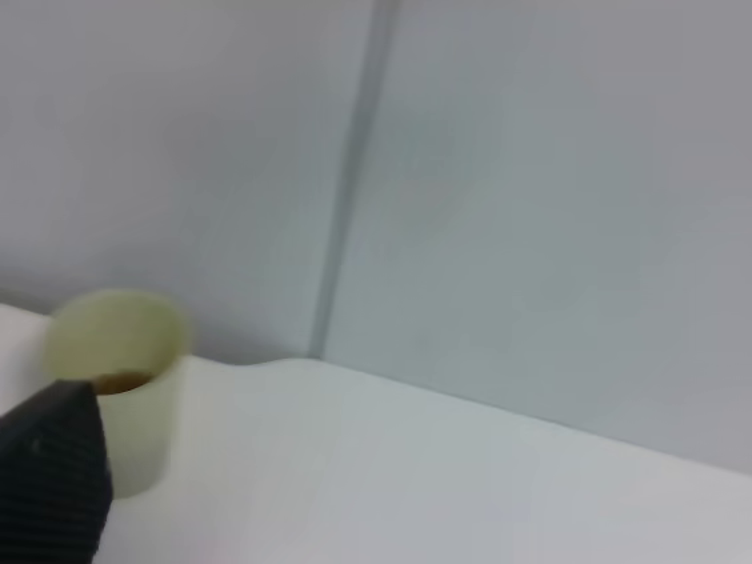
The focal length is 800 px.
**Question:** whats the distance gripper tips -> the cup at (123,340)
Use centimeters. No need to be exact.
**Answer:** 34 cm

